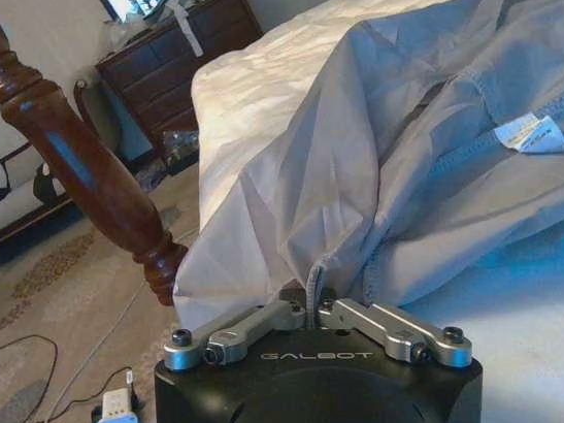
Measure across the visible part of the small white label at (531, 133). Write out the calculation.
Actual size ≈ 2.5 cm
Opposite edges: (531, 112), (531, 153)
Size in pixels = 153 - 112 = 41 px
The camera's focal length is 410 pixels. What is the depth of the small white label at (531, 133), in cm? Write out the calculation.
Depth = focal length * actual size / size in pixels = 410 * 2.5 / 41 = 25.0 cm
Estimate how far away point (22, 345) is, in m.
1.897
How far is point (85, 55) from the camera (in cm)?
324.0
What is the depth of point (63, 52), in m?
3.197
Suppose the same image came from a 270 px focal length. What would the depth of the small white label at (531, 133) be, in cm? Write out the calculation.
Depth = focal length * actual size / size in pixels = 270 * 2.5 / 41 = 16.5 cm
